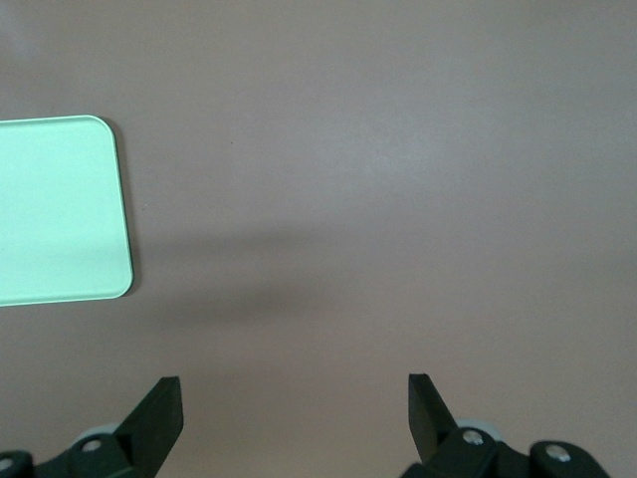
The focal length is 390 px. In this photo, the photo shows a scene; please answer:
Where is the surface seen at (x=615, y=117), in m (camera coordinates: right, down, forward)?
(0.419, -0.176, 0.543)

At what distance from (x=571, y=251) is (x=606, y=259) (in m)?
0.055

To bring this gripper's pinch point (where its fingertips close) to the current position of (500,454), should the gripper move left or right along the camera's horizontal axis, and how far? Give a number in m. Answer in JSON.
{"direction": "right", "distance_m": 0.058}

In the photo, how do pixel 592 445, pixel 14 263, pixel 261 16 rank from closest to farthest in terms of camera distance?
pixel 261 16, pixel 14 263, pixel 592 445

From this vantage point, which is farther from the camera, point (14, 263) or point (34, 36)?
point (14, 263)

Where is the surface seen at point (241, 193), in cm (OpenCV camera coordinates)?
(-11.5, -6.8, 55.9)

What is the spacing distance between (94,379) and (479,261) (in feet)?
2.030

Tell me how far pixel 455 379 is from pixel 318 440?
235 mm

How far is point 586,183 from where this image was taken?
0.555 metres

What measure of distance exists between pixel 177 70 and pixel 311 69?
0.187m

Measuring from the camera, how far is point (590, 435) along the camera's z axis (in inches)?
23.86

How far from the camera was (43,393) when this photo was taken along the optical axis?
23.59 inches

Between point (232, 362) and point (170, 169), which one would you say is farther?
point (232, 362)

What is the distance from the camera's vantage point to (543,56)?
532 mm

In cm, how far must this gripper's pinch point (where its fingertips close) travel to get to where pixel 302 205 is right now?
41.2

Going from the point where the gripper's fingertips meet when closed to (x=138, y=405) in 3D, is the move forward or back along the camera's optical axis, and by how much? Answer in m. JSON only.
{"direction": "back", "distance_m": 0.039}

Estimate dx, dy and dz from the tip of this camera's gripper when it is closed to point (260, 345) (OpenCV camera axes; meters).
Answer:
(-0.082, 0.100, 0.424)

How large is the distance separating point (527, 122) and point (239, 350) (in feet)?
1.765

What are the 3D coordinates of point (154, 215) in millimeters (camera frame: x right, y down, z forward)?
(-244, -37, 564)

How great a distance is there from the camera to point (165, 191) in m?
0.559

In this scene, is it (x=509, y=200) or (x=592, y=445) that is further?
(x=592, y=445)

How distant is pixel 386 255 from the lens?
570mm

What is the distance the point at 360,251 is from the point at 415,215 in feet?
0.312

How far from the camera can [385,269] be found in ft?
1.877

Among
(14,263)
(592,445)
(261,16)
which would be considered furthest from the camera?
(592,445)

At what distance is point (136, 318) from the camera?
0.583m

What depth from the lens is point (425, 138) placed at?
54.8 centimetres
